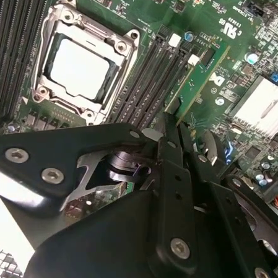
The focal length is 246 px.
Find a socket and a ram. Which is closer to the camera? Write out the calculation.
Socket: pixel (80, 65), depth ≈ 20.7 cm
Ram: pixel (196, 78), depth ≈ 16.7 cm
Depths: 16.7 < 20.7
Answer: ram
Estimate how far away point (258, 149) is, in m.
0.24
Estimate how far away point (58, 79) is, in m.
0.21
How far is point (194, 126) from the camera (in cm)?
23.7
